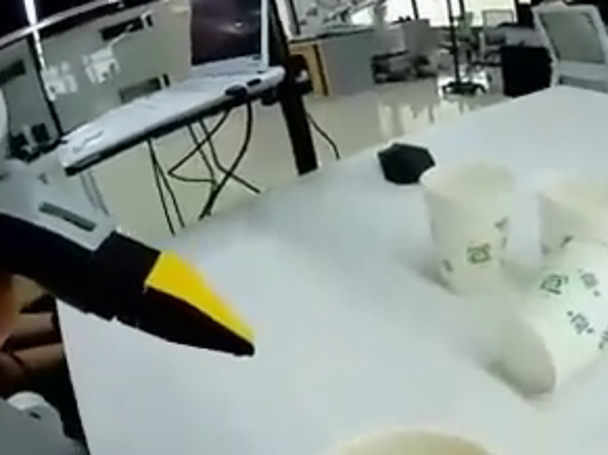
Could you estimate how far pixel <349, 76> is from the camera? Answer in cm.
476.7 cm
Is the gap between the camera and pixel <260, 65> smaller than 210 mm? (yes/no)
no
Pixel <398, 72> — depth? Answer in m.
4.884 m
